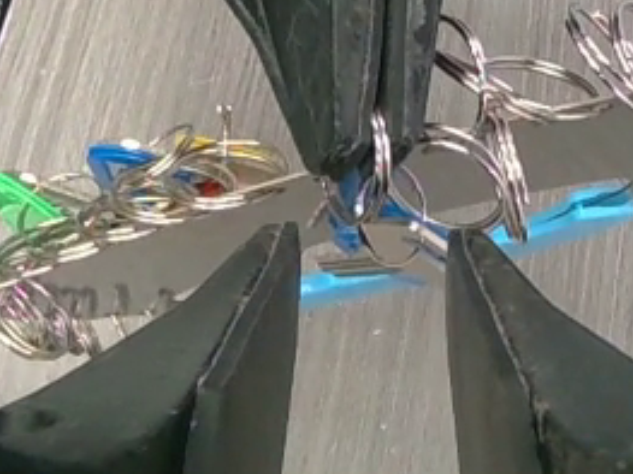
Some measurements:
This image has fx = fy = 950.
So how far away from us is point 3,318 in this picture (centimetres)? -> 20.4cm
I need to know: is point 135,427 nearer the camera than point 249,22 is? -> yes
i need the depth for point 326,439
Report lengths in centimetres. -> 46.2cm
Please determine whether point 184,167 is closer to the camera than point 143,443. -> no
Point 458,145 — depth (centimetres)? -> 15.4cm
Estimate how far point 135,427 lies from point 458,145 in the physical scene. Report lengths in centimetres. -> 9.2cm
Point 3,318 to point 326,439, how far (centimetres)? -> 27.9cm
